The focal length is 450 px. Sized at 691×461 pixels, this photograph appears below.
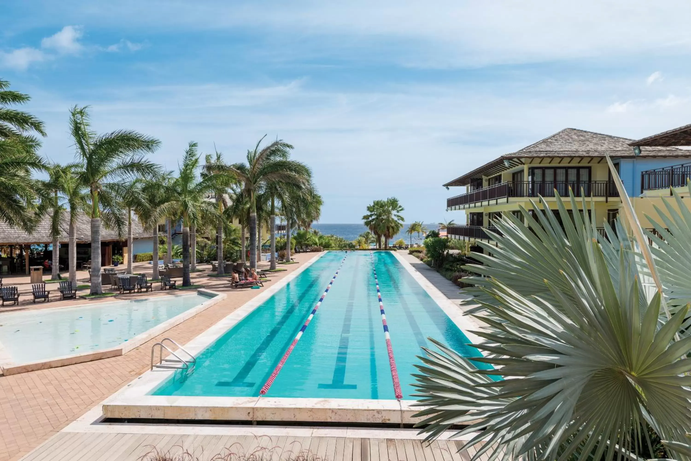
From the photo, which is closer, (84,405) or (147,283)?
(84,405)

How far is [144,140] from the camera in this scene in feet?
66.4

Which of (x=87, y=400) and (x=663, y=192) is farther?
(x=663, y=192)

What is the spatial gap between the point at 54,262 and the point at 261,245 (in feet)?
64.1

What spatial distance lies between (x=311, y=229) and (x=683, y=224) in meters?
59.7

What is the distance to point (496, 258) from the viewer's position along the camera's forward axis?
429 cm

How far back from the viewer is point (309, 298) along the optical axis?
20438 mm

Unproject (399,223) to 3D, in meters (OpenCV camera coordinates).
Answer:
(6.35, -0.82, 52.34)

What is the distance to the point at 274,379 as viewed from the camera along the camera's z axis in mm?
10367

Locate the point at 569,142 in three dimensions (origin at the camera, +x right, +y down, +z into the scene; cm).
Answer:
(1179, -463, 2347)

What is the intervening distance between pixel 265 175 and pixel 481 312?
1697 centimetres

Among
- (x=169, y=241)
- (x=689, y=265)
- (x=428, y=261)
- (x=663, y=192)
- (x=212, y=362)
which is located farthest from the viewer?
(x=428, y=261)

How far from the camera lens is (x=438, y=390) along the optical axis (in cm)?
294

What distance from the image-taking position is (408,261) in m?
37.9

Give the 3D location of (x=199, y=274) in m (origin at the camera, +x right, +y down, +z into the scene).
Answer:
(-9.45, 2.85, 28.91)

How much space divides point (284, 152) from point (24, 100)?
13.5m

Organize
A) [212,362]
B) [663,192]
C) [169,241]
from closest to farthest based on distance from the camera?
[212,362]
[663,192]
[169,241]

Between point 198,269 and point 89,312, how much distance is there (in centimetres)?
1494

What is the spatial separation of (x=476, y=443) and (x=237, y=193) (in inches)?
990

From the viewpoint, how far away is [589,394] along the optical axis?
228cm

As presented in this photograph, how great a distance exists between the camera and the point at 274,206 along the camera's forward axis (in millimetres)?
31500

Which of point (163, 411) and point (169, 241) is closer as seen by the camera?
point (163, 411)

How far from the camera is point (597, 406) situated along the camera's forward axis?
7.52ft
